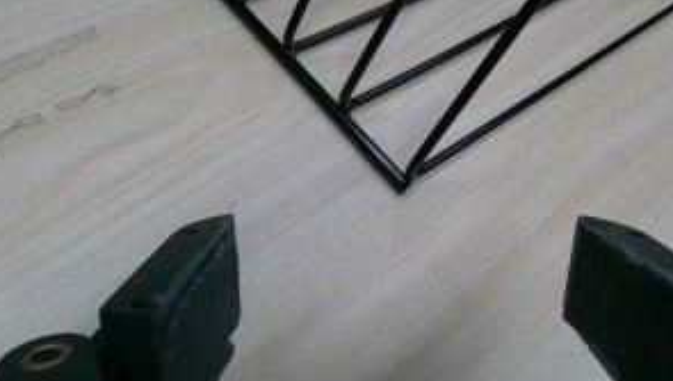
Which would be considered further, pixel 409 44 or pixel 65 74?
pixel 409 44

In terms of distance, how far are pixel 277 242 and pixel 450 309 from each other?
0.053 metres

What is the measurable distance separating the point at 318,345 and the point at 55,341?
73 mm

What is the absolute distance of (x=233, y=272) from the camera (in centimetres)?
9.1

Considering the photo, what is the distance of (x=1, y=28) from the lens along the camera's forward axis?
17.5 cm

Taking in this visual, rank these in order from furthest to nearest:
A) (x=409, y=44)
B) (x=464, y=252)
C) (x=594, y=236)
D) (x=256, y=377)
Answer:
(x=409, y=44) → (x=464, y=252) → (x=256, y=377) → (x=594, y=236)

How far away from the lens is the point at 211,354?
0.267 ft

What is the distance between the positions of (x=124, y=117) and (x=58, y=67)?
31 mm

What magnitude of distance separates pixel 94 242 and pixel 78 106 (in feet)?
0.161

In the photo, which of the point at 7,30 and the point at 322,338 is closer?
the point at 322,338

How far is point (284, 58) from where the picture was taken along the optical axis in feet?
0.579

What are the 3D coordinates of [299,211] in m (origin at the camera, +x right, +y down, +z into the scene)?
(-0.011, 0.006, 0.150)

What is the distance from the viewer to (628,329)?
78 millimetres

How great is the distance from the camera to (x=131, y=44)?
0.579 feet

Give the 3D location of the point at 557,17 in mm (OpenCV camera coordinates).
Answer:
(94, -73, 209)

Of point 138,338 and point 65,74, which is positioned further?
point 65,74

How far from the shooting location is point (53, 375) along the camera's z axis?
6.1 centimetres

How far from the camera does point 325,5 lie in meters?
0.198

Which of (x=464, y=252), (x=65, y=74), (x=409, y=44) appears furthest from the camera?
(x=409, y=44)

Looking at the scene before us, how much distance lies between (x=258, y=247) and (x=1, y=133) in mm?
86

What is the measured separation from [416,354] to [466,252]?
0.117ft

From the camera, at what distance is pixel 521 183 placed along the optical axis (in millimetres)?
162

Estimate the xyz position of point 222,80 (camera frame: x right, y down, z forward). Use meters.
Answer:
(-0.038, -0.037, 0.172)
